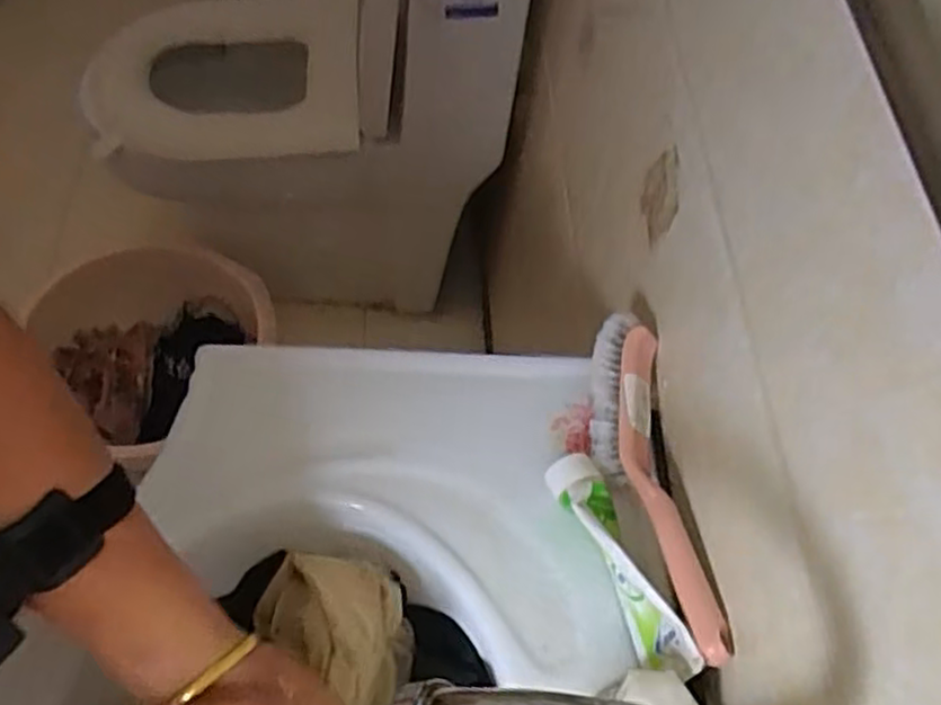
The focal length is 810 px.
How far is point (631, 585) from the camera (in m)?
0.482
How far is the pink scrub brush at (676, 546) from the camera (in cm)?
51.6
